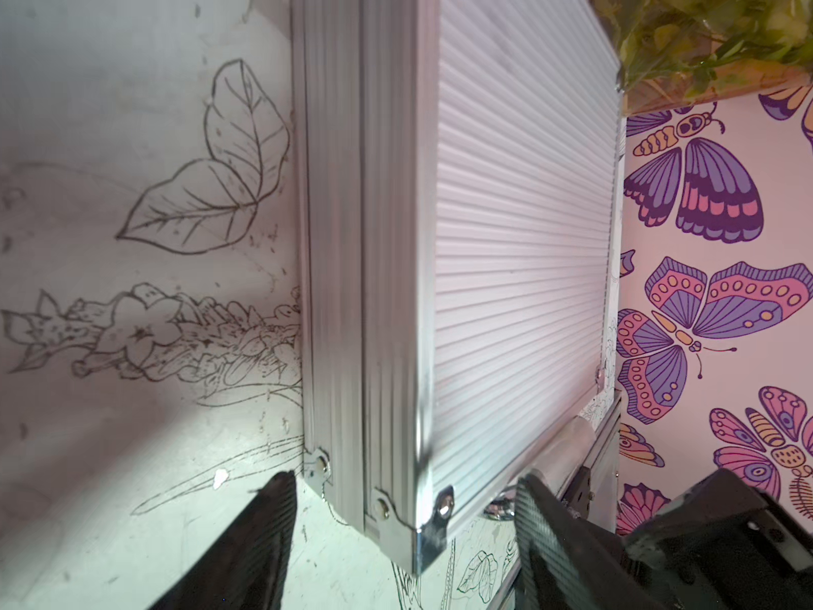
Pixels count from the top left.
Question: if the hand moves 2 centimetres straight ahead, does it still fall short of the silver ribbed poker set case at (457, 117)
Answer: Yes.

Question: From the wrist camera, does the silver ribbed poker set case at (457, 117) show up left or right of the gripper? Reply in plain English.
Answer: Horizontally, the silver ribbed poker set case at (457, 117) is offset from the gripper to the right.

Question: Using the camera on the wrist, should the hand be nudged up or down to point right at the silver ribbed poker set case at (457, 117)? Reply in plain English.
Answer: As shown by the wrist cam, the gripper reaches the silver ribbed poker set case at (457, 117) in aim by moving up.

